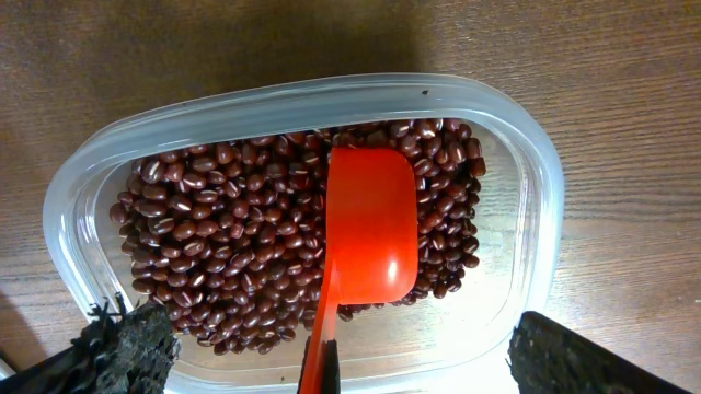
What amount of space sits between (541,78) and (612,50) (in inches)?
1.29

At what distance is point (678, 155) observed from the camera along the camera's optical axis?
18.2cm

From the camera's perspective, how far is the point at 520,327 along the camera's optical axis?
92 mm

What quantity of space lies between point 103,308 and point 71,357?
2.70 inches

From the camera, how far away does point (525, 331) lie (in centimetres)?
9.0

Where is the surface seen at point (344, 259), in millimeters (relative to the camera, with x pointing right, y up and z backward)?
(-1, -20, -110)

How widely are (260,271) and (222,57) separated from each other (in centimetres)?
9.5

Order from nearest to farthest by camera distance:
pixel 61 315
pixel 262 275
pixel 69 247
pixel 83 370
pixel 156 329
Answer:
pixel 83 370 → pixel 156 329 → pixel 69 247 → pixel 262 275 → pixel 61 315

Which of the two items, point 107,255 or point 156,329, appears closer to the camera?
point 156,329

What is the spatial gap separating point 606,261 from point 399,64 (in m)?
0.17

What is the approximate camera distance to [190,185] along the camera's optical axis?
0.393ft

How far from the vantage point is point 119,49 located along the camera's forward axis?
0.502ft

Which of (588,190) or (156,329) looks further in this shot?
(588,190)

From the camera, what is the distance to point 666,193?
19.1 cm

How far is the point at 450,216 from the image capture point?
139 mm

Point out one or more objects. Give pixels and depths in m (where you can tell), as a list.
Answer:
- red scoop (372, 219): 0.111 m
- clear tub (543, 187)

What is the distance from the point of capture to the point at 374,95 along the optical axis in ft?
0.30

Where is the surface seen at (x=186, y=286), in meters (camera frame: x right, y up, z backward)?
(-0.060, -0.034, -0.133)
